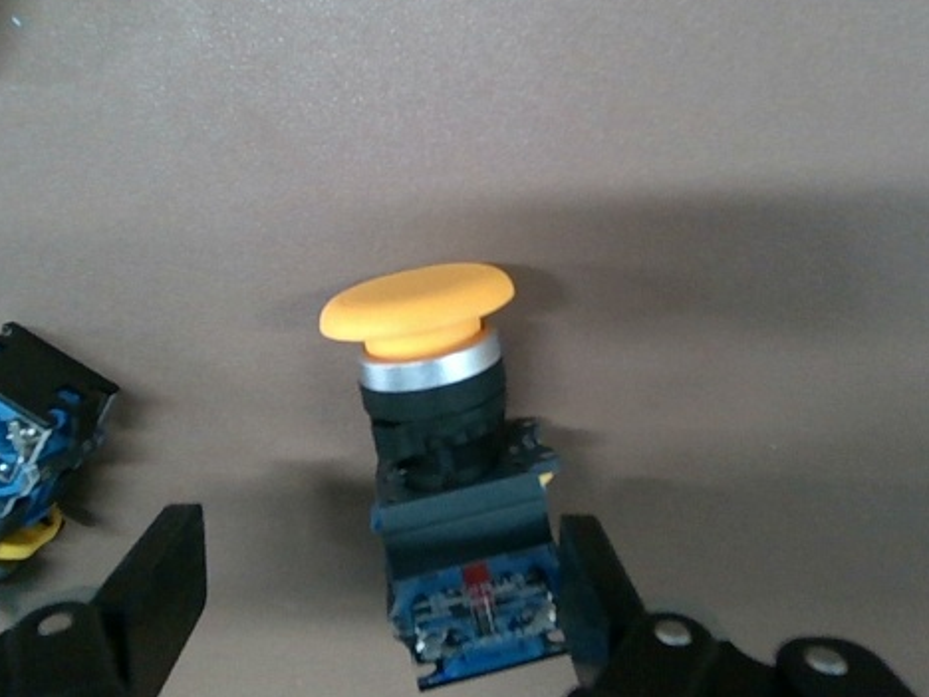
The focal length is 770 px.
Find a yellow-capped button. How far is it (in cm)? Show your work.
Position in the image: (417, 314)
Edge pixels: (323, 333), (513, 295)
Span in pixels = sqrt((513 - 323)**2 + (333 - 295)**2) = 194 px
Real span ~ 3.8 cm
Distance from the camera = focal length * real span / span in pixels = 770 * 3.8 / 194 = 15.1 cm
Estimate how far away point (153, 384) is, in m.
0.187
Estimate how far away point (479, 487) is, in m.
0.148
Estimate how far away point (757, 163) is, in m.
0.158
